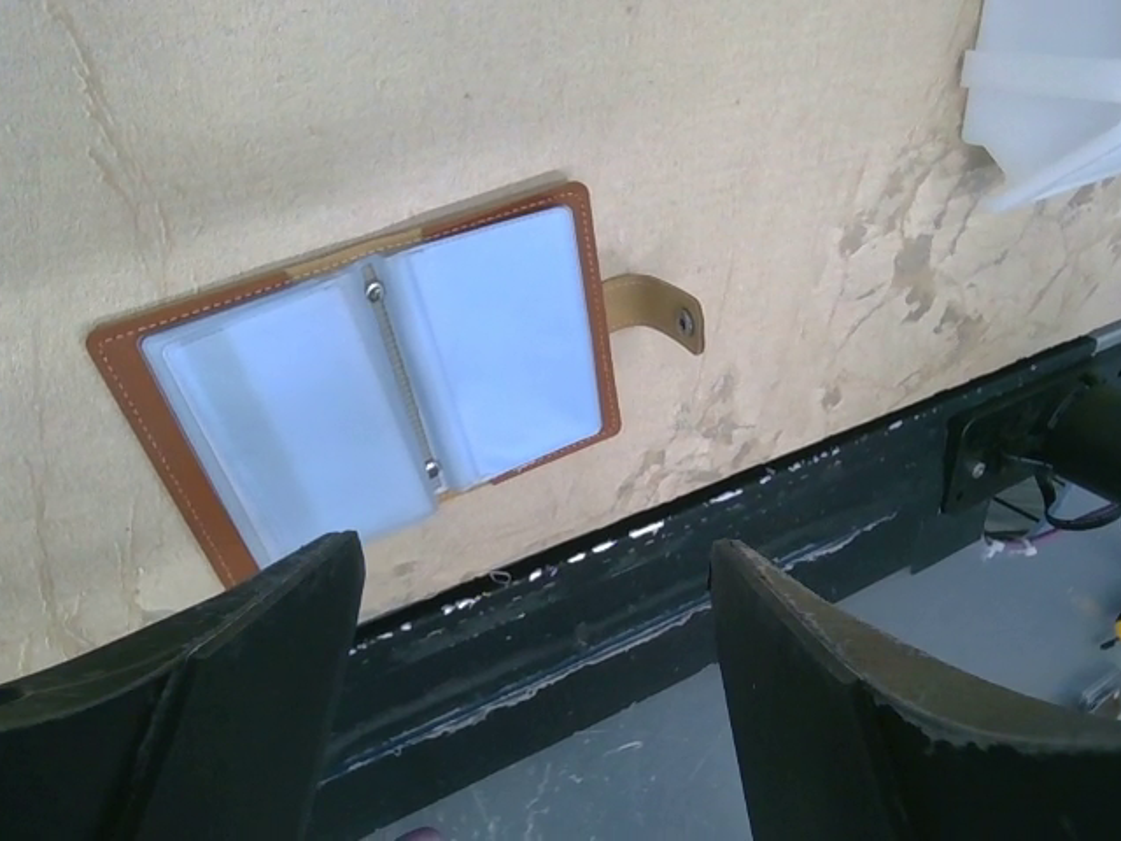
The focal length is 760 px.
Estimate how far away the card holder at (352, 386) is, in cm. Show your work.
Real span ≈ 18.2 cm
Opposite edges: (151, 459), (674, 287)
Apparent span = √((674 − 151)² + (459 − 287)²) = 551 px
Distance = focal length × real span ÷ apparent span = 760 × 18.2 ÷ 551 = 25.1 cm
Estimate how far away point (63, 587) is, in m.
0.237
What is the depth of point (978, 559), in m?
0.518
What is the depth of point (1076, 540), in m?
0.585
